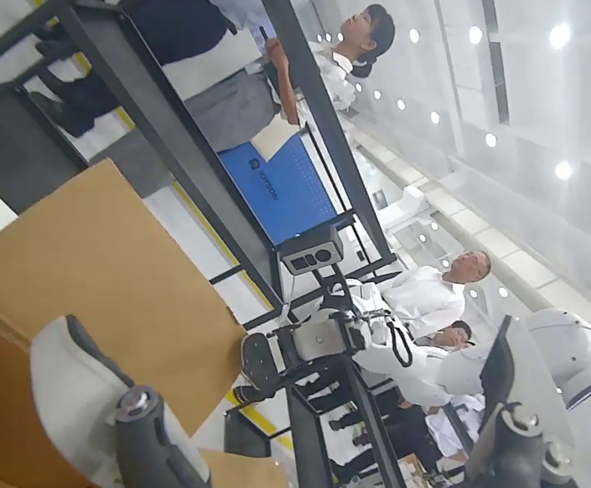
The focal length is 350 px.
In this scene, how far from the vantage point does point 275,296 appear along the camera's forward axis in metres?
0.967

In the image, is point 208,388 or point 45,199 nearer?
point 45,199

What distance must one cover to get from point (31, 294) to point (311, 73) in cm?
65.4

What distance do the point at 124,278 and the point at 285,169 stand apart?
276.9cm

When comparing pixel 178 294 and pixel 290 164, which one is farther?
pixel 290 164

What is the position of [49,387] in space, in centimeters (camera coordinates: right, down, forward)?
(-5.9, 3.4, 8.3)

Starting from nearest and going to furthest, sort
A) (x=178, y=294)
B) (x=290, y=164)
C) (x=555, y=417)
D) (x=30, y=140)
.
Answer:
(x=555, y=417) < (x=178, y=294) < (x=30, y=140) < (x=290, y=164)

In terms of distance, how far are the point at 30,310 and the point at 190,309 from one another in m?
0.134

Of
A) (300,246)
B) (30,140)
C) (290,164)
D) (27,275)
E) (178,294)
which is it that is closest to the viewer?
(27,275)

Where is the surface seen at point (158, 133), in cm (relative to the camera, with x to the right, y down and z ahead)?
(-27.4, -22.0, 77.4)

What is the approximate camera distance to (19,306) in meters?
0.228

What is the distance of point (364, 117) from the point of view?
671.5cm

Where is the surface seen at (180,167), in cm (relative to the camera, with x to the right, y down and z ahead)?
(-24.2, -15.9, 80.1)

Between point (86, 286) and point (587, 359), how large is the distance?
1.862ft

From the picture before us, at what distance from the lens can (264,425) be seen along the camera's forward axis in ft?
6.648

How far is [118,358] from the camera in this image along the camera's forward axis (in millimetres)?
277

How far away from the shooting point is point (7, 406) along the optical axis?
242 mm

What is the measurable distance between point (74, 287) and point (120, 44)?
75.6 centimetres

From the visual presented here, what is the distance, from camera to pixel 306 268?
40.4cm

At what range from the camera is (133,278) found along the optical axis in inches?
11.82

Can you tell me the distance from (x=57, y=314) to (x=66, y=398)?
199mm

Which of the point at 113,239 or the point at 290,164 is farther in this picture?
the point at 290,164

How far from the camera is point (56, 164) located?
39.66 inches
